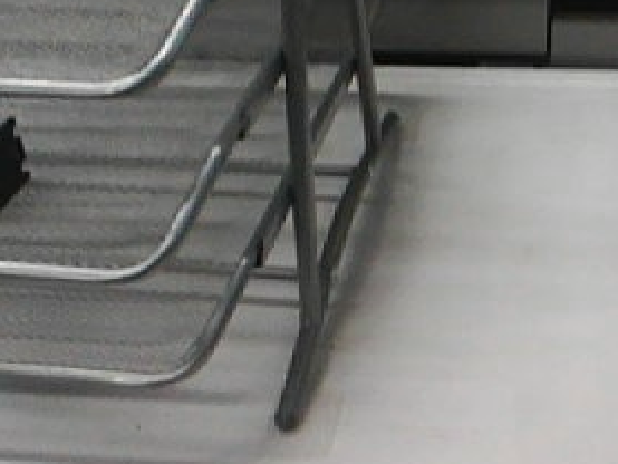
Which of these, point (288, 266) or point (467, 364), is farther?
point (288, 266)

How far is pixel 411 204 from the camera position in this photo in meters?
0.61

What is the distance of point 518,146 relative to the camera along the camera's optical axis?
654 mm

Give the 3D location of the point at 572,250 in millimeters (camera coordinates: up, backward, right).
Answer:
(-10, -559, 136)

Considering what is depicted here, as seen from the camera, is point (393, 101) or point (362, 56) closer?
point (362, 56)

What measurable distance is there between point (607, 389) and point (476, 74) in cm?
32.2

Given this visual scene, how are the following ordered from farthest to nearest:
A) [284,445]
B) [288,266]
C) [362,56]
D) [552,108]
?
[552,108] → [362,56] → [288,266] → [284,445]

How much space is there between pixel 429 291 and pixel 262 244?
0.12 meters

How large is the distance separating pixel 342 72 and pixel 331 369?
17.8cm

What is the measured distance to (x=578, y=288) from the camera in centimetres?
53.1

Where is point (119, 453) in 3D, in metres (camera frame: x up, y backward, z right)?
(-0.093, -0.465, -0.078)

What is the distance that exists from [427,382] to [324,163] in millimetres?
173

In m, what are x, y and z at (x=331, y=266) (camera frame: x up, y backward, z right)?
(-0.017, -0.534, 0.011)

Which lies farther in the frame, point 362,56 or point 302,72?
point 362,56

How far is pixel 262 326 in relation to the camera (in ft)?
1.74

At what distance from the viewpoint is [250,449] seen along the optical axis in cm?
45.9

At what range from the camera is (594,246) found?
561 mm

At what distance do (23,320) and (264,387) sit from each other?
12.8 cm

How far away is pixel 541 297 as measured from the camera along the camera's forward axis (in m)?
0.53

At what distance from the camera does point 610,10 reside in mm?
705

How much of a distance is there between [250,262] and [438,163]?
0.23 meters

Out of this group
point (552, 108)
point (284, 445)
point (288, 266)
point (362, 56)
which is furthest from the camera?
point (552, 108)

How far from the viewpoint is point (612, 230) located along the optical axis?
0.57 m
